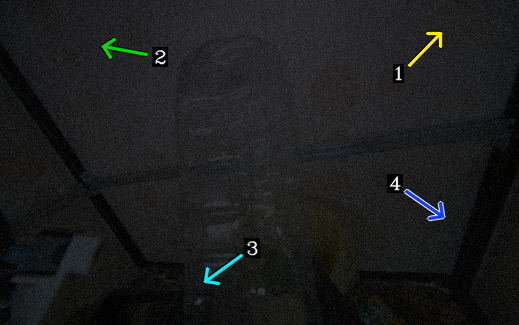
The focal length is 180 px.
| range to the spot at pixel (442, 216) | 48.1 centimetres. |
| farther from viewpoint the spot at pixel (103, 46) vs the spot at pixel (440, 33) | The spot at pixel (103, 46). |
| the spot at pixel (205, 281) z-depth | 7.0 centimetres. |
